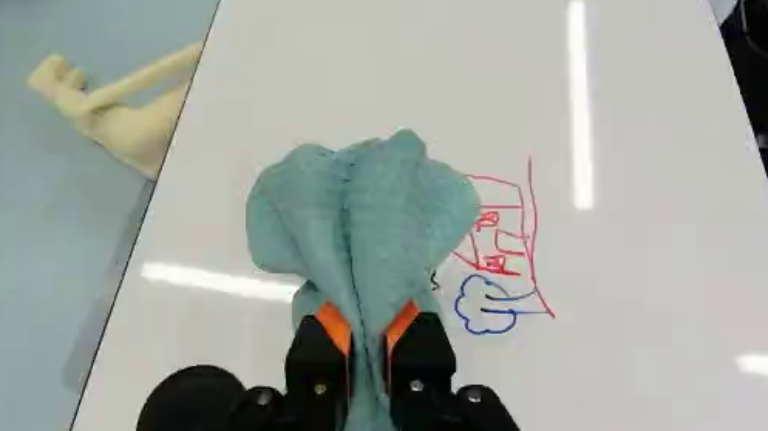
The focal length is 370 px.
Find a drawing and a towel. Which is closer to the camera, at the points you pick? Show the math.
Drawing: at (499, 292), depth ≈ 32.2 cm
Towel: at (359, 220), depth ≈ 17.7 cm
Depths: 17.7 < 32.2
Closer to the camera: towel
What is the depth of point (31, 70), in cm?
140.6
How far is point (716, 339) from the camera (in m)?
0.302
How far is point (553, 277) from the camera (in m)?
0.326
